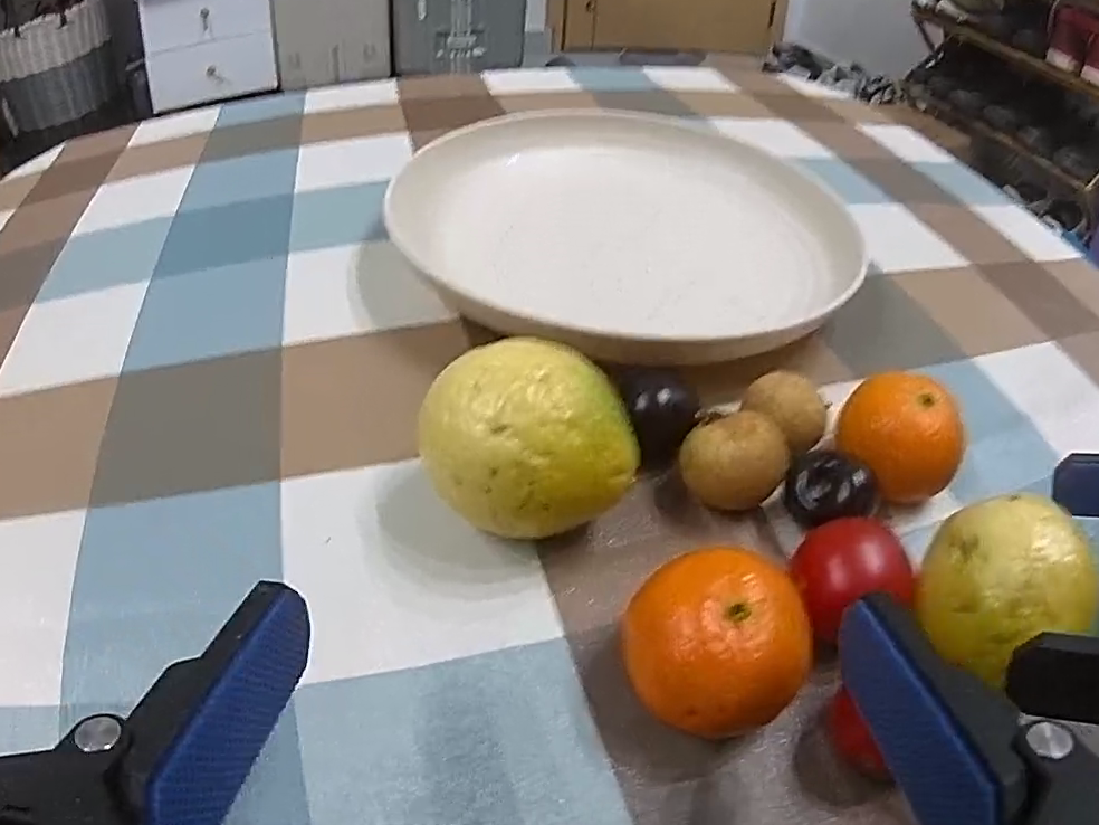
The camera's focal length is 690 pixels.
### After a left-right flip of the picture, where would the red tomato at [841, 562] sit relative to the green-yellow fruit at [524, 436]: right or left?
left

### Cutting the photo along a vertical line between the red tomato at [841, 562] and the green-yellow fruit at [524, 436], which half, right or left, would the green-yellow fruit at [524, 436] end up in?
left

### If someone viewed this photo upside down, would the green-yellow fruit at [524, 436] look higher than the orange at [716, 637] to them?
no

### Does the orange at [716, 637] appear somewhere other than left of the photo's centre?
yes

